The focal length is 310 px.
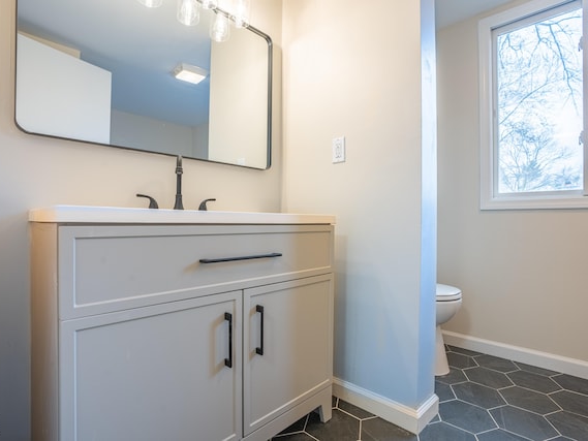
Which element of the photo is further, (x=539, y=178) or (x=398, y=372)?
(x=539, y=178)

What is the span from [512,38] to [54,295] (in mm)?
2837

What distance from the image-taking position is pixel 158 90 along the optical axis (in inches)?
52.0

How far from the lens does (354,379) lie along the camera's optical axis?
148cm

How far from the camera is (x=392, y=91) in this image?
1348mm

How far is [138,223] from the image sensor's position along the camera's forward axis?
2.64 feet

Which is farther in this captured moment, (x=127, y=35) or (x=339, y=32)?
(x=339, y=32)

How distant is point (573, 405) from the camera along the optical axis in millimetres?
1453

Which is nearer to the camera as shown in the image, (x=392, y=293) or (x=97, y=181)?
(x=97, y=181)

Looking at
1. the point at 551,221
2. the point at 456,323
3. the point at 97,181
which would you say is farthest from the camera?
the point at 456,323

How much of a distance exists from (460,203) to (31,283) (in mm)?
2381

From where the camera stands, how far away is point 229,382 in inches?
39.0

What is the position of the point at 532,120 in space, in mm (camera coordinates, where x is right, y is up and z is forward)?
(1569, 658, 2035)

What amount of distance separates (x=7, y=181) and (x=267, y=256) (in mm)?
827

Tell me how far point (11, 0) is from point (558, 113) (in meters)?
2.71

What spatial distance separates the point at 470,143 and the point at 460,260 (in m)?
0.84

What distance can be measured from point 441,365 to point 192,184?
166cm

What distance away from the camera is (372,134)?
1.41m

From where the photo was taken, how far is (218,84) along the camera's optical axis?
4.92 feet

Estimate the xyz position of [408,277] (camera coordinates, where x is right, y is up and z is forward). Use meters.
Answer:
(0.48, -0.24, 1.30)

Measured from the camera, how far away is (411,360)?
1.29 meters

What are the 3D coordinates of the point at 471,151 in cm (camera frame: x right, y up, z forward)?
(125, 49, 218)

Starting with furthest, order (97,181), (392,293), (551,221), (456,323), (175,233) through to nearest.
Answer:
(456,323), (551,221), (392,293), (97,181), (175,233)
